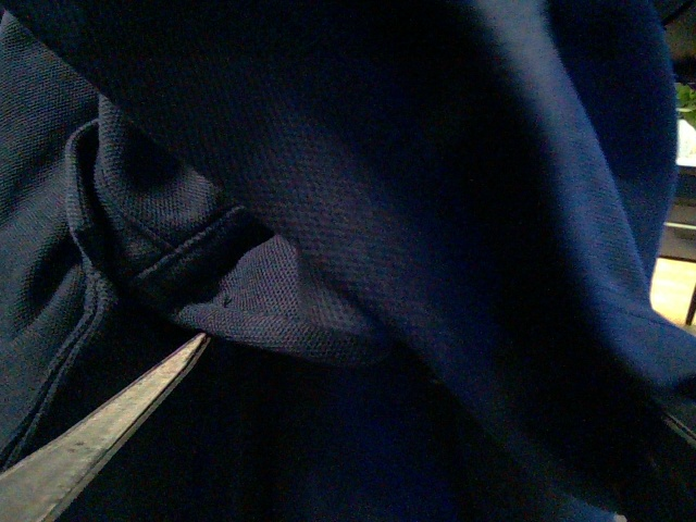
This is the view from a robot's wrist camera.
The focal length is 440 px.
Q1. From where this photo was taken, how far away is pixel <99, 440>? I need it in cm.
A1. around 6.2 centimeters

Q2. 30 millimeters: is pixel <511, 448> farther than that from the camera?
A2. yep

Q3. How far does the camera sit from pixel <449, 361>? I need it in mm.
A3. around 68 millimeters

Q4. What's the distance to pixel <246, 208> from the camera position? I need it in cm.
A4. around 6.2 centimeters

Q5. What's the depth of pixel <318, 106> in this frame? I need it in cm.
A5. around 6.1 centimeters

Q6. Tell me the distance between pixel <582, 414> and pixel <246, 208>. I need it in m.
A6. around 0.071 meters

